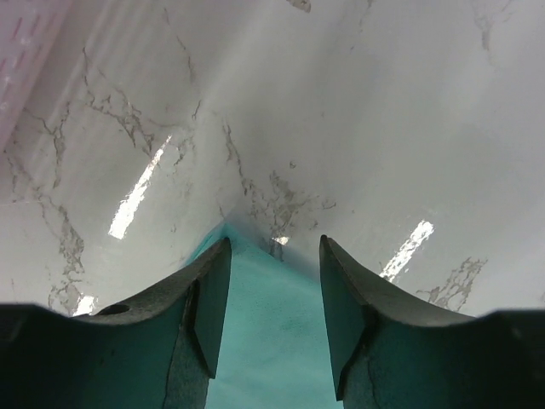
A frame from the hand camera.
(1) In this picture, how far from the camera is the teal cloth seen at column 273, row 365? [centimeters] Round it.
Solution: 19
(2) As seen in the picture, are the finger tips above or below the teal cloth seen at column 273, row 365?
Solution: above
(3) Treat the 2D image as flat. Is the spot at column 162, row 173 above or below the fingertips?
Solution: above
